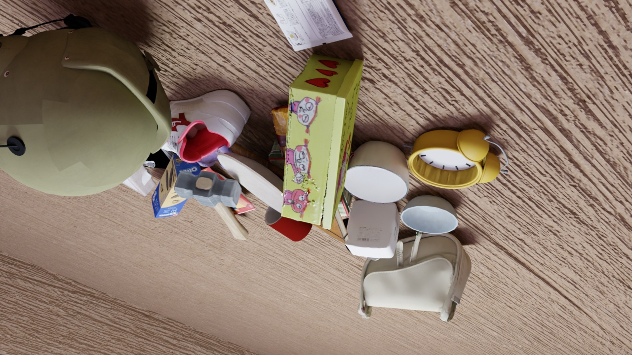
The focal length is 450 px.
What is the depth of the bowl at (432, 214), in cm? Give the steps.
Endpoints: (400, 214), (456, 214)
Physical span ~ 10.7 cm
Span in pixels = 456 - 400 = 56 px
Distance from the camera = focal length * physical span / span in pixels = 450 * 10.7 / 56 = 86.0 cm
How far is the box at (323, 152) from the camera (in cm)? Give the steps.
Endpoints: (329, 56), (305, 222)
Physical span ~ 23.8 cm
Span in pixels = sqrt((329 - 305)**2 + (222 - 56)**2) = 168 px
Distance from the camera = focal length * physical span / span in pixels = 450 * 23.8 / 168 = 63.8 cm
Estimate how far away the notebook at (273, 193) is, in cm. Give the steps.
Endpoints: (218, 155), (345, 243)
Physical span ~ 29.1 cm
Span in pixels = sqrt((345 - 218)**2 + (243 - 155)**2) = 155 px
Distance from the camera = focal length * physical span / span in pixels = 450 * 29.1 / 155 = 84.5 cm
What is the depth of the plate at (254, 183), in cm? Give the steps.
Endpoints: (218, 154), (283, 204)
Physical span ~ 14.4 cm
Span in pixels = sqrt((283 - 218)**2 + (204 - 154)**2) = 82 px
Distance from the camera = focal length * physical span / span in pixels = 450 * 14.4 / 82 = 79.0 cm
